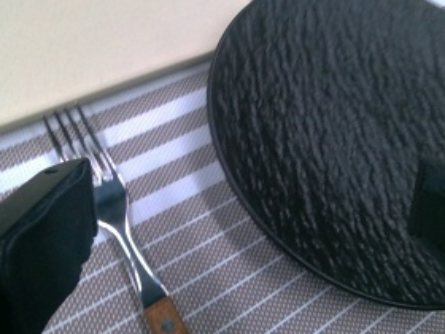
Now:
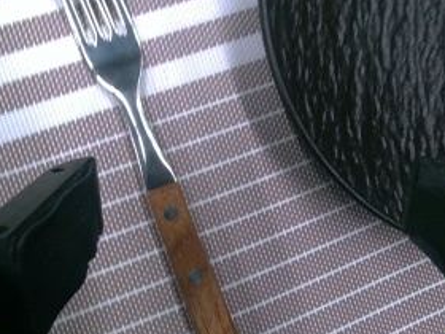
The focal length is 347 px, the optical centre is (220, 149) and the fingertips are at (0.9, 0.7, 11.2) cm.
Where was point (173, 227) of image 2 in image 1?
out of view
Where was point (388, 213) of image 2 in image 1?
[356, 287]
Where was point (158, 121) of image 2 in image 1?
[146, 245]
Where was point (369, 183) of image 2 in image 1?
[333, 263]
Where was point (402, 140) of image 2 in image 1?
[351, 223]
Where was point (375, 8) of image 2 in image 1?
[301, 128]
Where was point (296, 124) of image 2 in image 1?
[260, 226]
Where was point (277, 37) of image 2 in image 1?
[230, 161]
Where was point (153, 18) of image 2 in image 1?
[132, 164]
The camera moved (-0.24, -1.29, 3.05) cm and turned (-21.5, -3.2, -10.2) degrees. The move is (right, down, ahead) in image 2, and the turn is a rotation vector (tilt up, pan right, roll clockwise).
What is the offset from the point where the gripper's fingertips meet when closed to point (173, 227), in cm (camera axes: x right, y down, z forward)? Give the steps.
Match in image 1: out of view, so can't triangulate
Estimated depth ≈ 14.1 cm
Right of the camera = (x − centre x) × depth / focal length = (173 − 220) × 14.1 / 347 = -1.9 cm
Down from the camera = (y − centre y) × depth / focal length = (227 − 149) × 14.1 / 347 = 3.2 cm
From the fingertips = (right, down, depth) − fingertips = (-1.9, 3.2, 14.1) − (0.9, 0.7, 11.2) = (-2.8, 2.5, 2.9) cm
Would closing now pinch that exact spot? no
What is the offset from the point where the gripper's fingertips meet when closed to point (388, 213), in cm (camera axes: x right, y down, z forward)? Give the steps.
Match in image 1: (356, 287)
Lens distortion: small
With the camera's turn undone = (356, 287) rotated by (21.5, 3.2, 10.2) degrees = (353, 174)
Parallax in y = 174 − 213 = -39 px
Pixels from centre = 174 − 149 = 25 px
Depth = (focal length × move down − pixels from centre × move ahead) / parallax = (347 × (-1.29) − 25 × 3.05) / (-39) = (-447.63 − 76.25) / (-39) = -523.88 / (-39) = 13.4 cm
Right of the camera = (x − centre x) × depth / focal length = (388 − 220) × 13.4 / 347 = 6.5 cm
Down from the camera = (y − centre y) × depth / focal length = (213 − 149) × 13.4 / 347 = 2.5 cm
From the fingertips = (right, down, depth) − fingertips = (6.5, 2.5, 13.4) − (0.9, 0.7, 11.2) = (5.6, 1.8, 2.2) cm
Would closing now pinch that exact spot? no
